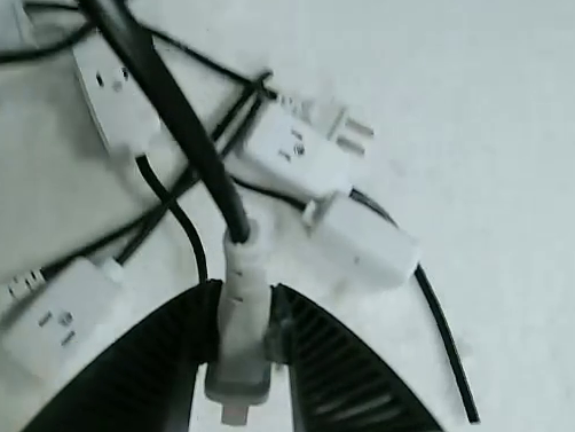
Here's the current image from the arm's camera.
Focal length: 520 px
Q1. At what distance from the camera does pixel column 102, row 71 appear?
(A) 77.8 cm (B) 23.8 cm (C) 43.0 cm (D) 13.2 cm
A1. B

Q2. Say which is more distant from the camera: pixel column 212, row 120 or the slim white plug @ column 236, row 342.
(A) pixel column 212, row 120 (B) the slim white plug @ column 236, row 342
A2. A

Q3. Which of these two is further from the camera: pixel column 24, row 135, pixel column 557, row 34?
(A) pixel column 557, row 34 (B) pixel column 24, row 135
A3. A

